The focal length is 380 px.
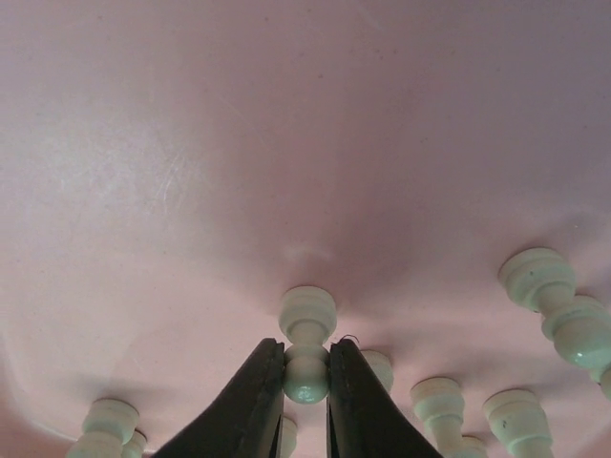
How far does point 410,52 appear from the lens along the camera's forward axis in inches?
2.71

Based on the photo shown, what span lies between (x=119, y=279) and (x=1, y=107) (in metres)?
0.046

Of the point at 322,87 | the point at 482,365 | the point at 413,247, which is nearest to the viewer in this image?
the point at 322,87

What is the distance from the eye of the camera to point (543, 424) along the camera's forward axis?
0.118 m

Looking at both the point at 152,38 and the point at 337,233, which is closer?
the point at 152,38

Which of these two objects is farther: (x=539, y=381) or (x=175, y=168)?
(x=539, y=381)

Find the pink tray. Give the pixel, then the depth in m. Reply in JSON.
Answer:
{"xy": [286, 143], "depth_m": 0.078}

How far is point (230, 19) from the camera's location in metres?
0.066

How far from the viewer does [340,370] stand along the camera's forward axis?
0.073 meters

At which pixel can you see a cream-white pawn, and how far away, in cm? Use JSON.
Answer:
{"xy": [307, 323], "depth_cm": 9.5}

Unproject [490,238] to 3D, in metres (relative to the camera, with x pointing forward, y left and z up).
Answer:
(0.091, -0.045, -0.002)

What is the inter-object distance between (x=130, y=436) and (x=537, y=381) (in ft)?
0.456

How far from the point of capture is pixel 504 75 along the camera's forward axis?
0.233ft

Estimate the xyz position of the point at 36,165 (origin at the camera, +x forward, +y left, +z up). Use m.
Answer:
(0.080, 0.058, 0.014)

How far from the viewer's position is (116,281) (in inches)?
3.88

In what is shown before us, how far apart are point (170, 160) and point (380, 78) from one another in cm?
4.6

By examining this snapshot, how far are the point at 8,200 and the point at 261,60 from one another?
0.217ft

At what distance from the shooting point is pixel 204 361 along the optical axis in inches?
4.57

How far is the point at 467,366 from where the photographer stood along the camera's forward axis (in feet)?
0.386
